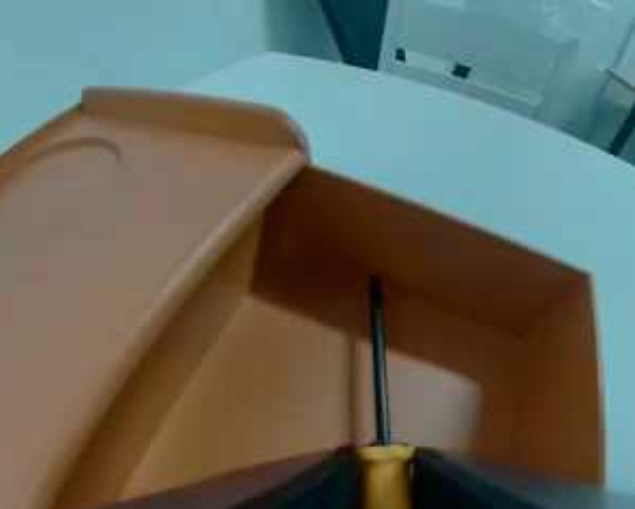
**Question:** What's the z-distance of the spot at column 625, row 348 from the camera (inches)? Number only.
**Answer:** 5.1

**Question:** i need the depth for the spot at column 192, row 312
(Unit: inches) Number only.
**Answer:** 4.4

**Question:** I'm trying to figure out if the spot at column 322, row 301 or the spot at column 543, row 151 is closer to the camera. Which?
**Answer:** spot at column 322, row 301

